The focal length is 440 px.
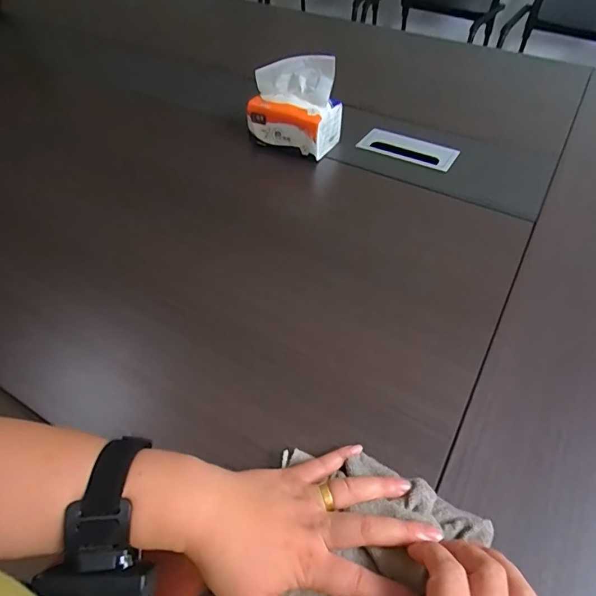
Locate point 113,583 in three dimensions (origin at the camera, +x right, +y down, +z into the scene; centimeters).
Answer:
(-11.6, 18.0, 27.7)

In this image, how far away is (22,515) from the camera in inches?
10.00

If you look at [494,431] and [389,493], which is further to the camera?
[494,431]

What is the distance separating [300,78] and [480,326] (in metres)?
0.46

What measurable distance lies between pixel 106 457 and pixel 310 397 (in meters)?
0.18

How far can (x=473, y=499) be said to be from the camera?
13.64 inches

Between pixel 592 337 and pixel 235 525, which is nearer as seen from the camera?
pixel 235 525

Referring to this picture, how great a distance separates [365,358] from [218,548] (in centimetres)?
23.0

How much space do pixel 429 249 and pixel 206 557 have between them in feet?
1.47

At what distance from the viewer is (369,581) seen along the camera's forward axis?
0.930ft

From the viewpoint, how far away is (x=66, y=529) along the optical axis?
25.7 cm

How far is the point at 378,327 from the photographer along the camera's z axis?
0.48 meters

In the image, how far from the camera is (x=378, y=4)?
1.91m

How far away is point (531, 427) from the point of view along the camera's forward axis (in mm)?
392

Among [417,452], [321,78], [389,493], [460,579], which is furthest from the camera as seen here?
[321,78]

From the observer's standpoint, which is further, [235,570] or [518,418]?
[518,418]

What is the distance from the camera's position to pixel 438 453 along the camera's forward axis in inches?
14.70

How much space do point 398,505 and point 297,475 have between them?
0.08 metres

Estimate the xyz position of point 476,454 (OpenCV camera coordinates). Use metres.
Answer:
(0.151, 0.133, 0.372)

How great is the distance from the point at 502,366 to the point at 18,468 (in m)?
0.41

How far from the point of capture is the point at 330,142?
2.342 ft

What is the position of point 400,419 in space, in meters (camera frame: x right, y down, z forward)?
(0.092, 0.110, 0.394)

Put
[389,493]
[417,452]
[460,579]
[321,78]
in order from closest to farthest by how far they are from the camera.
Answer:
[460,579] < [389,493] < [417,452] < [321,78]
